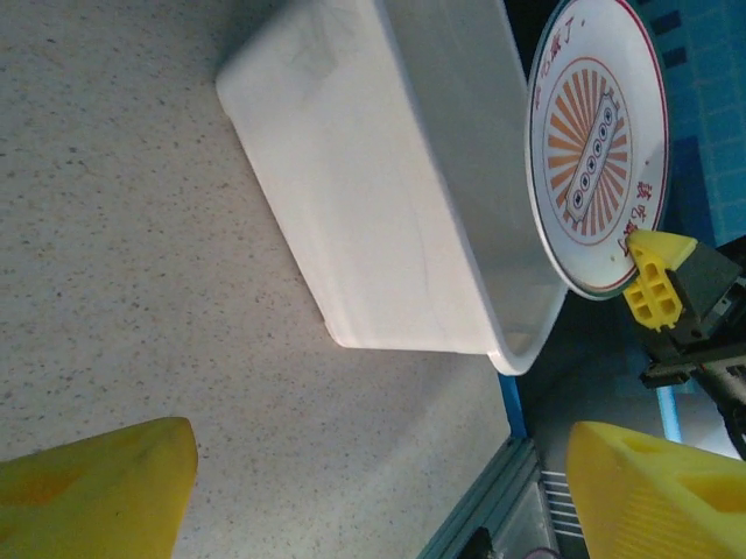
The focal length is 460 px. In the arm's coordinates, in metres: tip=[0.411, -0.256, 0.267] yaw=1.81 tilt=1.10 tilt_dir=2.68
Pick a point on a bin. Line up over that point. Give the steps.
Bin: at (373, 198)
Where the gripper would land: (21, 416)
Error right in the picture ≈ 0.145 m
Error up in the picture ≈ 0.147 m
Picture right, in the arm's axes = (cos(yaw), sin(yaw)) = (cos(1.81), sin(1.81)) = (-0.237, 0.972)
Picture up, in the arm's axes = (-sin(yaw), cos(yaw)) = (-0.972, -0.237)
Move = error right × picture right + error up × picture up = 0.145 × (-0.237, 0.972) + 0.147 × (-0.972, -0.237) = (-0.177, 0.106) m
Target = tip + move = (0.411, -0.256) + (-0.177, 0.106) = (0.234, -0.150) m
Distance to move = √((-0.177)² + 0.106²) = 0.206 m
Lined up already (within 0.02 m)? 0.206 ≥ 0.02, so no
